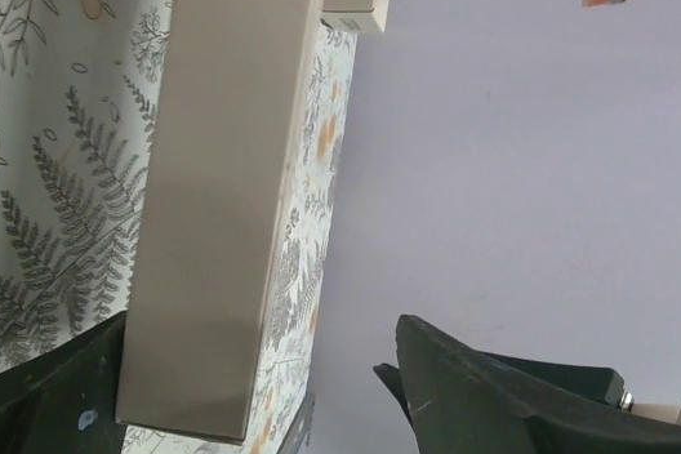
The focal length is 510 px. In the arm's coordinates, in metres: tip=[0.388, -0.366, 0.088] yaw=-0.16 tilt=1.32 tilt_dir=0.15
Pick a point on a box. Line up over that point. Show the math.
Box: pixel (239, 65)
Spot straight below the gripper: (72, 288)
Gap right in the picture ≈ 0.009 m
Gap up in the picture ≈ 0.071 m
Picture right, in the arm's axes = (cos(yaw), sin(yaw)) = (cos(-0.16), sin(-0.16)) = (0.987, -0.159)
Picture up, in the arm's axes = (-sin(yaw), cos(yaw)) = (0.159, 0.987)
Move = gap right * picture right + gap up * picture up = 0.009 * (0.987, -0.159) + 0.071 * (0.159, 0.987) = (0.020, 0.069) m
Goal = tip + move = (0.388, -0.366) + (0.020, 0.069) = (0.408, -0.297) m
Distance to move = sqrt(0.020^2 + 0.069^2) = 0.072 m
Lined up before the move (within 0.02 m)? 0.072 >= 0.02, so no
